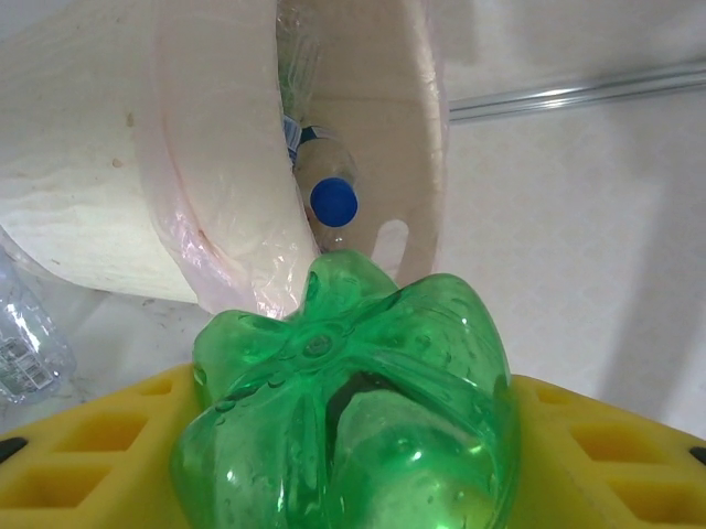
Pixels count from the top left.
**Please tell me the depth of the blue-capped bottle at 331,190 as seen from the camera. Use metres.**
0.29 metres

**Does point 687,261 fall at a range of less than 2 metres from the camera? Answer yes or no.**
Yes

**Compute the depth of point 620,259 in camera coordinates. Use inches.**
27 inches

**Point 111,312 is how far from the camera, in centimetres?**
42 centimetres

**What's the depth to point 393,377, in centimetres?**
7 centimetres

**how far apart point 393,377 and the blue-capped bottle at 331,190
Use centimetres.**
23 centimetres

